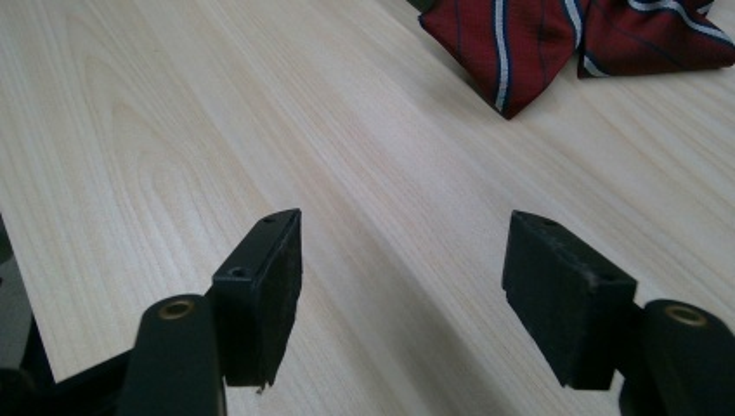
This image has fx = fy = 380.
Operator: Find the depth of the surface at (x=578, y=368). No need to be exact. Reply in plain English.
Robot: The camera is 0.07 metres from the surface at (x=578, y=368).
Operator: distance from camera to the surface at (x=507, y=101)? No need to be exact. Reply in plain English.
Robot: Close to 0.17 metres.
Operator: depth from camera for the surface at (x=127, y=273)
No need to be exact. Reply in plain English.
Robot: Close to 0.16 metres.
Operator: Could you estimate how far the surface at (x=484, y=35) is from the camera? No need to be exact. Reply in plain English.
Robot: The depth is 0.16 metres.
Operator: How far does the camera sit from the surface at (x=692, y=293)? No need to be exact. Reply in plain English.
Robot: Its depth is about 0.14 metres.
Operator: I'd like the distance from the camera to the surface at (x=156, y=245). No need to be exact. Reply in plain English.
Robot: Approximately 0.16 metres.
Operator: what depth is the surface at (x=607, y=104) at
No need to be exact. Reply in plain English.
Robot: The depth is 0.17 metres.
